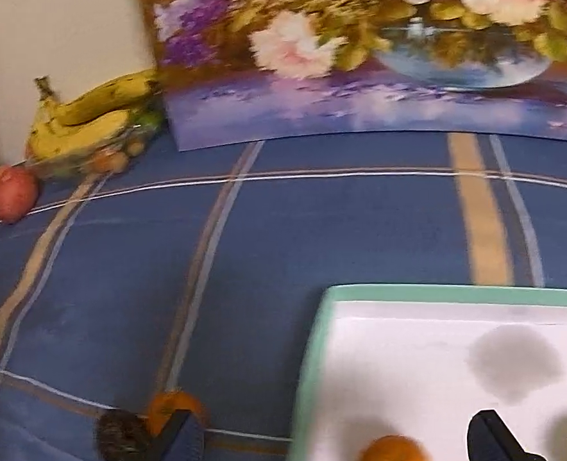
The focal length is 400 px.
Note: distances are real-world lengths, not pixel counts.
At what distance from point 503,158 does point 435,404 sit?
0.783 feet

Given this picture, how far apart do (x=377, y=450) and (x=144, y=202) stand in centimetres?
32.3

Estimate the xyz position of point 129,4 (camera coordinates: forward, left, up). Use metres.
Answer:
(0.413, 0.198, 0.293)

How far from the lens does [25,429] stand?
232mm

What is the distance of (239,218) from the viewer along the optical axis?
32.6cm

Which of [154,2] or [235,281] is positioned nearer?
[235,281]

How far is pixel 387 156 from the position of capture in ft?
1.13

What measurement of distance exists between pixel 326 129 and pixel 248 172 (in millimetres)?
90

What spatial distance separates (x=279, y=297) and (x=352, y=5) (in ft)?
0.87

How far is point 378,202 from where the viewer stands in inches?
11.82

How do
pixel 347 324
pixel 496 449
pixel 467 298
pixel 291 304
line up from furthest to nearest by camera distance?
1. pixel 291 304
2. pixel 347 324
3. pixel 467 298
4. pixel 496 449

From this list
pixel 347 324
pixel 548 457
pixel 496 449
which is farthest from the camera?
pixel 347 324

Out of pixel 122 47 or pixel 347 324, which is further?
pixel 122 47

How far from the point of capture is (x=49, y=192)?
0.49 m

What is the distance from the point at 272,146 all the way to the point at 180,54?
0.14m

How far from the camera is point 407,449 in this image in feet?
0.49

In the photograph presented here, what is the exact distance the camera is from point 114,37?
44.1 cm

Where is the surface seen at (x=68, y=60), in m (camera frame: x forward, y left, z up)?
(0.464, 0.306, 0.254)

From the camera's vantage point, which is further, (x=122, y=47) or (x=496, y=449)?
(x=122, y=47)

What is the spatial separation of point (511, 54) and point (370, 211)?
20.9cm

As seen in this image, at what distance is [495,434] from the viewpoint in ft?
0.26

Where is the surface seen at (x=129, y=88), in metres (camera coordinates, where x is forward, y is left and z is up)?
(0.409, 0.178, 0.169)

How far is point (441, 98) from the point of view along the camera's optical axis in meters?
0.34
